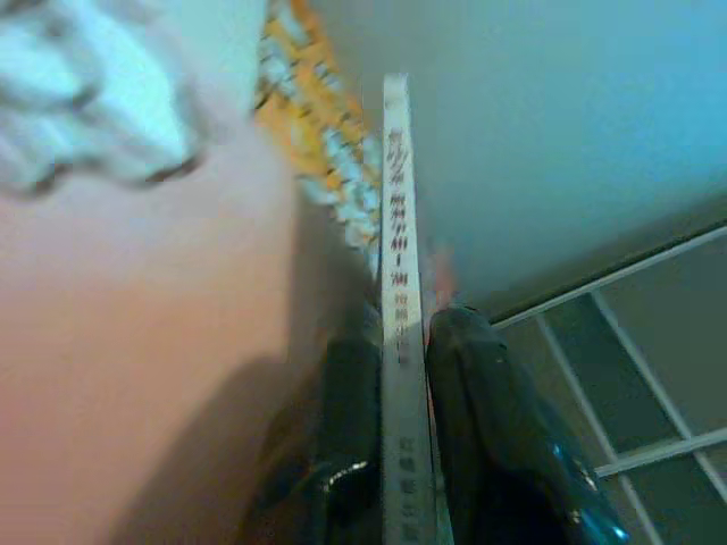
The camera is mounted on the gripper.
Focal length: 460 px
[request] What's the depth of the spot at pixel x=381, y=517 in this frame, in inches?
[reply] 2.5 inches
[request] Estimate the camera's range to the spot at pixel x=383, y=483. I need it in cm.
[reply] 6.7 centimetres
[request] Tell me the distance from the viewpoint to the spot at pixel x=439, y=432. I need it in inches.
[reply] 2.8 inches
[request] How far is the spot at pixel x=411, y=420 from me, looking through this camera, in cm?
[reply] 7.4 centimetres
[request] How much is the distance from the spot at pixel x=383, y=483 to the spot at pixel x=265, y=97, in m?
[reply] 0.582 metres
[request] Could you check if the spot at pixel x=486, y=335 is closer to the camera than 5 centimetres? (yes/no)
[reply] no
